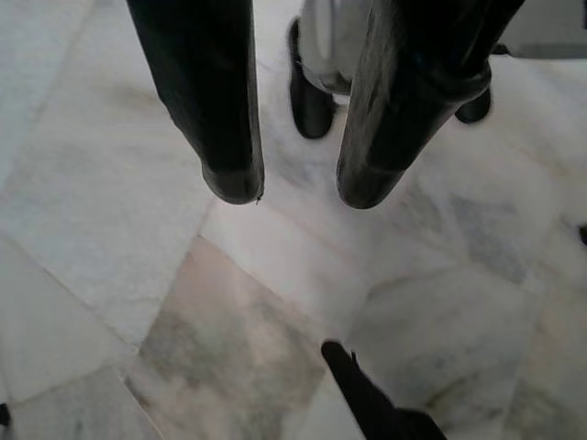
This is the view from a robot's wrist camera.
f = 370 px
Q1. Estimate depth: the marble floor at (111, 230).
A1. 61 cm

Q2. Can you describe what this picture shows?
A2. The camera looks down past dark gripper fingers at a pale, veined tiled floor, with a person's feet in dark shoes near the top.

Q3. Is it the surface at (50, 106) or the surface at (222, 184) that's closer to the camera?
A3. The surface at (222, 184)

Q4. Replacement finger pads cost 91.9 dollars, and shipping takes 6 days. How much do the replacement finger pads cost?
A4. The replacement finger pads cost 91.9 dollars.

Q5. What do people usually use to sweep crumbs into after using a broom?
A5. A dustpan

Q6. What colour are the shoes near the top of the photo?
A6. The shoes are black.

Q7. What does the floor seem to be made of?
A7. It seems to be made of marble or a similar polished stone.

